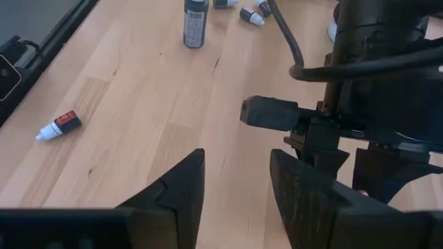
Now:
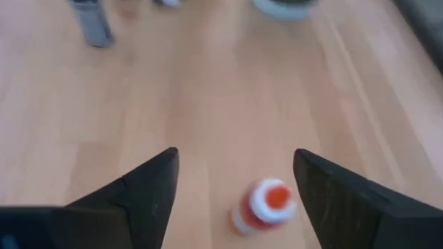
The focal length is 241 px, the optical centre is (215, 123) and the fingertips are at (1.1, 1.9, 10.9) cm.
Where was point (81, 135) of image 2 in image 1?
[169, 116]
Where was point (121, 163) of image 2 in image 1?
[200, 144]
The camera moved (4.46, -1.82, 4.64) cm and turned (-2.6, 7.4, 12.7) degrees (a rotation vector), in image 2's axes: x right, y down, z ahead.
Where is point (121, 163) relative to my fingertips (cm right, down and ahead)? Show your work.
Match in image 1: (200, 144)
Lens distortion: small
With the camera's turn undone = (200, 144) rotated by (2.6, -7.4, -12.7) degrees = (173, 140)
Shift in x = 173 − 121 = 52 px
Pixels from centre = 173 − 215 = -42 px
Depth = (focal length × move right − pixels from centre × move ahead) ÷ shift = (241 × 4.46 − (-42) × 4.64) ÷ 52 = (1074.86 − (-194.88)) ÷ 52 = 1269.74 ÷ 52 = 24.4 cm
Right of the camera = (x − centre x) × depth ÷ focal length = (121 − 215) × 24.4 ÷ 241 = -9.5 cm
Down from the camera = (y − centre y) × depth ÷ focal length = (163 − 123) × 24.4 ÷ 241 = 4.0 cm
From the fingertips = (right, down, depth) − fingertips = (-9.5, 4.0, 24.4) − (1.1, 1.9, 10.9) = (-10.6, 2.1, 13.5) cm
Between the fingers? no
